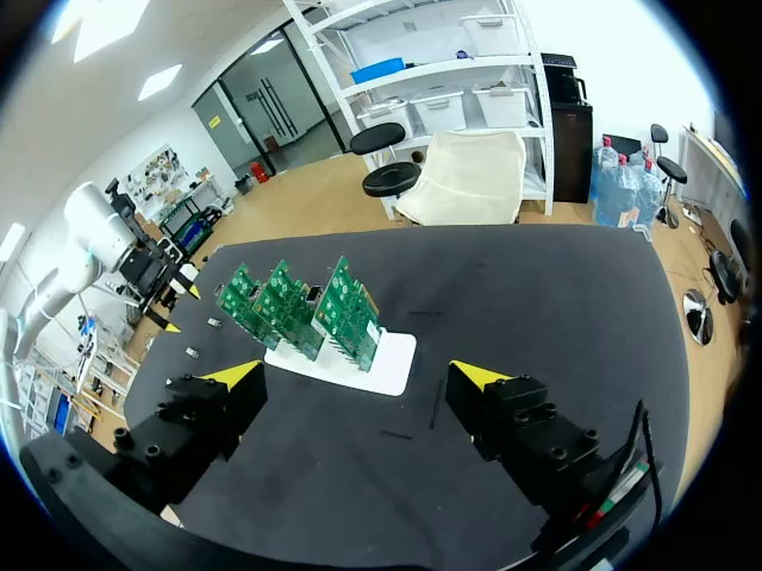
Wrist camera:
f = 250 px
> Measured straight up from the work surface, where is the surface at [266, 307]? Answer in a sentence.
It's 13cm up.
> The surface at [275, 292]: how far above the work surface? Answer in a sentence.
It's 13cm up.
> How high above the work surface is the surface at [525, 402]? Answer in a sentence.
Its height is 18cm.
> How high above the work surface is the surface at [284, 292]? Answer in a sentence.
It's 12cm up.
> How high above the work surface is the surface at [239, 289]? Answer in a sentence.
It's 13cm up.
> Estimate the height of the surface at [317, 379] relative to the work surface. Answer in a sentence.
Its height is 0cm.
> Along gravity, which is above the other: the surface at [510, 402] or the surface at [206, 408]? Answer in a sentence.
The surface at [206, 408] is higher.
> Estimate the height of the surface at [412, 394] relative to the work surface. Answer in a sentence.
Its height is 0cm.
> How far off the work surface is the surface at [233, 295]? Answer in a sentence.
Its height is 13cm.
